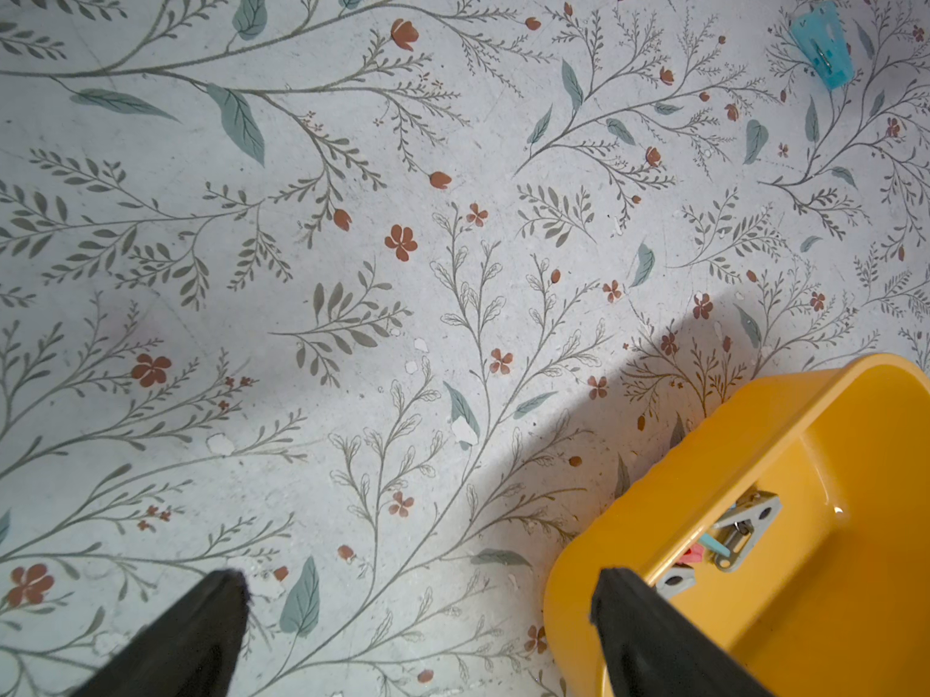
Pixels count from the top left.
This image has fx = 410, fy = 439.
| lens-to-box located at <885, 599> distance | 26 cm. |
| gripper-frame vertical shift to the box located at <885, 599> | Down: 16 cm. |
| L/R of the box located at <885, 599> w.r.t. gripper | Right. |
